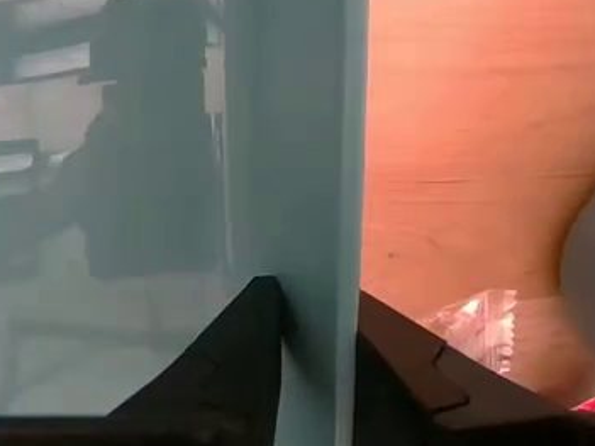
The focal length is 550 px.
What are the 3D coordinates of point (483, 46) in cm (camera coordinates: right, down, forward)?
(4.4, -4.2, 13.4)

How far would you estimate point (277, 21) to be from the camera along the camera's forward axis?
10.9 cm

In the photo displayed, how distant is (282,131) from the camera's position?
11.2 centimetres

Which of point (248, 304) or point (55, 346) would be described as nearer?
point (248, 304)

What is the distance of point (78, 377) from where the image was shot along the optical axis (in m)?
0.131

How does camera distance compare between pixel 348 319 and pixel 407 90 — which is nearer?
pixel 348 319

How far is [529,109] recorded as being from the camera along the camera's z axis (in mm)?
142

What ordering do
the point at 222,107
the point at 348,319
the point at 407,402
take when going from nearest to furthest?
the point at 407,402 → the point at 348,319 → the point at 222,107

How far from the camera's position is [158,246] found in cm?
12.4

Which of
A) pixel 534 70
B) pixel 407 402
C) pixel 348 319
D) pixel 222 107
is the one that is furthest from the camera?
pixel 534 70

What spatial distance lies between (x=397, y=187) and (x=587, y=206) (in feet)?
0.178

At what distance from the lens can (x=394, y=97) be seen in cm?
13.2

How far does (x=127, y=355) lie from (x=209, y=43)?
0.076 metres

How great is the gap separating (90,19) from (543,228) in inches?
4.97

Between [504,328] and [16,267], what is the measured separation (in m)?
0.131

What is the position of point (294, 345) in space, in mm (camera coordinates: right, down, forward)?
(-1, 22, 100)

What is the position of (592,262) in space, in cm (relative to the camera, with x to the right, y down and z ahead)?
(7.3, 1.0, 14.2)

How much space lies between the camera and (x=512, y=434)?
44 millimetres

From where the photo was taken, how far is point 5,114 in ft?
0.353

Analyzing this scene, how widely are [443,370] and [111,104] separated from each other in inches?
3.26

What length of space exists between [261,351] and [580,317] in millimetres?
110

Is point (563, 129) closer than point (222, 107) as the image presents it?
No

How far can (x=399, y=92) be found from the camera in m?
0.132
